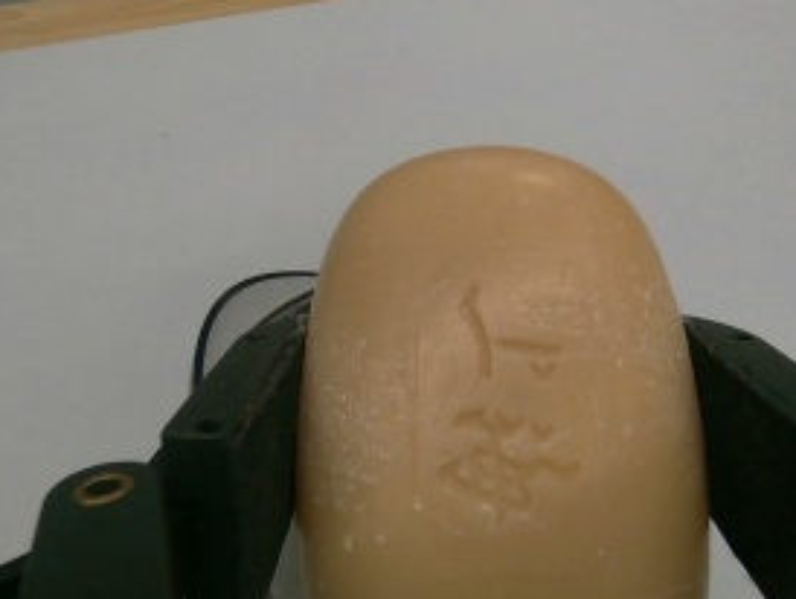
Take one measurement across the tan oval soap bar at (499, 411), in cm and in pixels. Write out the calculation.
Actual size ≈ 5.1 cm
Edge pixels: (303, 411), (695, 411)
Apparent size = 695 − 303 = 392 px
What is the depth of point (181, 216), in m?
0.238
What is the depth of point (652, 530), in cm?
7.2
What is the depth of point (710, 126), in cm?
27.3
